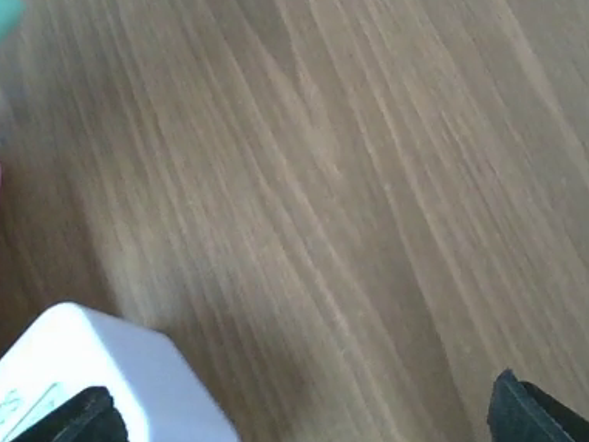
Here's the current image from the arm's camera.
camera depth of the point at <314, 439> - 5.8 inches.
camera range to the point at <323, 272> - 6.1 inches.
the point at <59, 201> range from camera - 6.9 inches.
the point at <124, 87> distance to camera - 6.9 inches.
